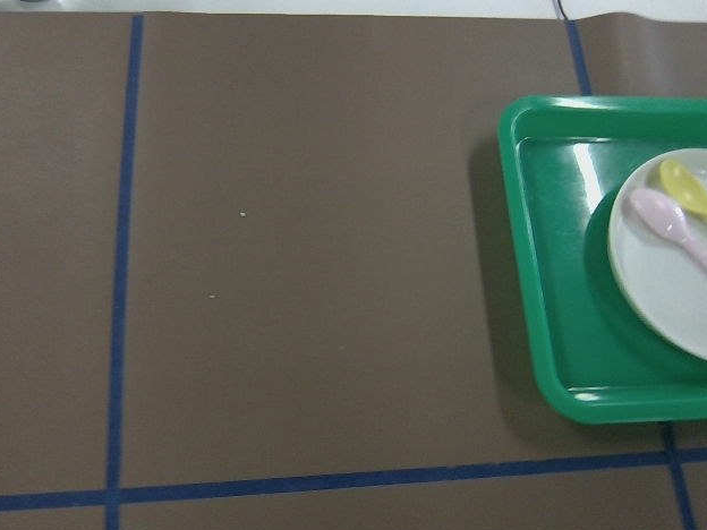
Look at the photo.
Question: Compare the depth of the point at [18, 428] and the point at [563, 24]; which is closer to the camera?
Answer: the point at [18, 428]

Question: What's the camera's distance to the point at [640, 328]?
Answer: ~39.8cm

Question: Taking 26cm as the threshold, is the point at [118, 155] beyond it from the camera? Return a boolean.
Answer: true

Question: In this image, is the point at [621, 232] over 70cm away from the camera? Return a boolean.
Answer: false

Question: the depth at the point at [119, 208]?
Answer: ~43.2cm

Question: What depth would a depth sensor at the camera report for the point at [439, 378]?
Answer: ~40.2cm

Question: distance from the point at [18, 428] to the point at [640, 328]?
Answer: ~47.5cm

